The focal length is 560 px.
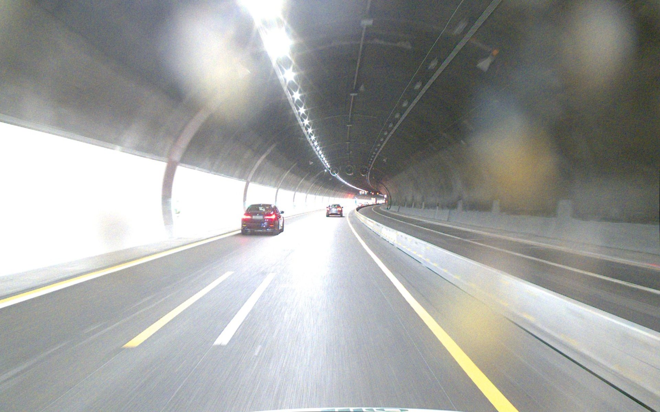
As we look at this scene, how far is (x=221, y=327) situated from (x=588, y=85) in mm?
15673

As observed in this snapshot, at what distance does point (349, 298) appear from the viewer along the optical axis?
9025mm

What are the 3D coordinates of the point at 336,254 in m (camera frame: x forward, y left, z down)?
(17.01, -0.04, 1.51)

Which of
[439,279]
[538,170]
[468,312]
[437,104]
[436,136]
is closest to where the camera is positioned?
[468,312]

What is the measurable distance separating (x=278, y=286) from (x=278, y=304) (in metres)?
1.90

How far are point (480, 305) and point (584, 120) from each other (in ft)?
45.7

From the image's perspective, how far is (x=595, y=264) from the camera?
563 inches

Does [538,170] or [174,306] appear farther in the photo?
[538,170]

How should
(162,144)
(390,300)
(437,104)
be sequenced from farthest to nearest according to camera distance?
(437,104) > (162,144) > (390,300)

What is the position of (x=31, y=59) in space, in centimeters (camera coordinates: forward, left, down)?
(1105, 604, -272)

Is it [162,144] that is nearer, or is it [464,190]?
[162,144]

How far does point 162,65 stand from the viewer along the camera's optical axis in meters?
16.5

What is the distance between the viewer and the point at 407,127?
4324 cm

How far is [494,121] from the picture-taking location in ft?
91.0

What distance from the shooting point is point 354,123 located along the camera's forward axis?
48.3 metres

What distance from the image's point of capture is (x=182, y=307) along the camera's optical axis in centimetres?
824

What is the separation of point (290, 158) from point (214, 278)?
149 ft

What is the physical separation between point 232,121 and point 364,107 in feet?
46.9

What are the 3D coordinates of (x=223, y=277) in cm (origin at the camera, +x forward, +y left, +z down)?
(1158, 234, 149)

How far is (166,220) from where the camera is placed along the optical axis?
905 inches

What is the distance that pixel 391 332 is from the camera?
6724 millimetres

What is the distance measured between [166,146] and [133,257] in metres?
7.11

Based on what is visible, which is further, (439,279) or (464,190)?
(464,190)
